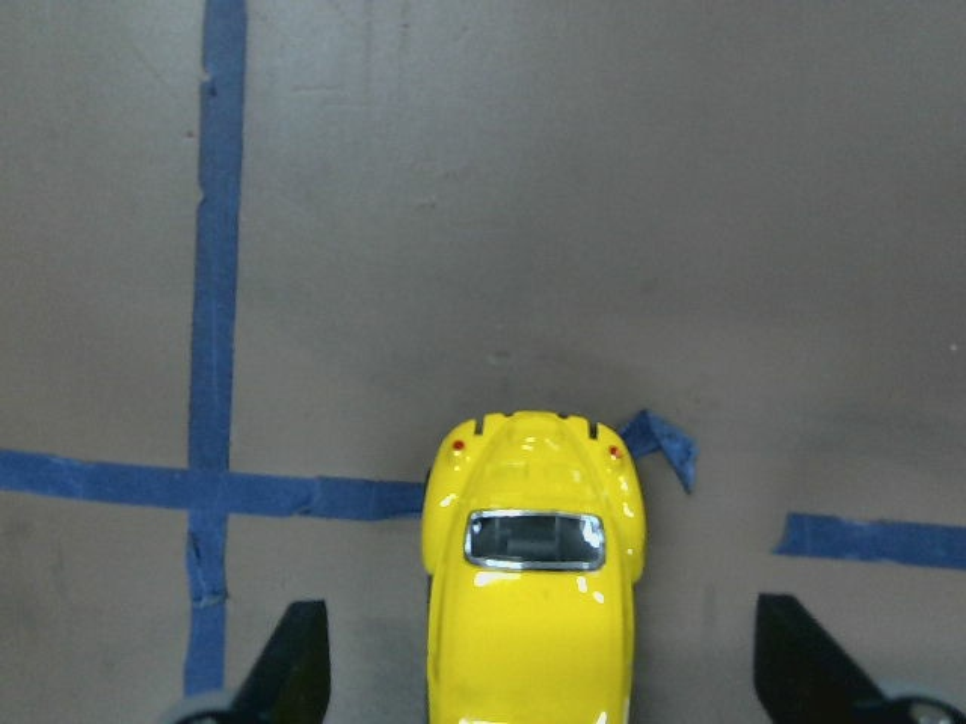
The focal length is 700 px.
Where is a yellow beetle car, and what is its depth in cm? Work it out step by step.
Pixel: (535, 528)
Endpoints: (426, 567), (642, 567)
Size in the image = 642 - 426 = 216 px
Physical size ~ 4.4 cm
Depth = focal length * physical size / size in the image = 700 * 4.4 / 216 = 14.3 cm
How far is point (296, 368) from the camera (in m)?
0.166
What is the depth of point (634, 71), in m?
0.157
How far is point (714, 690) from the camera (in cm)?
16.5
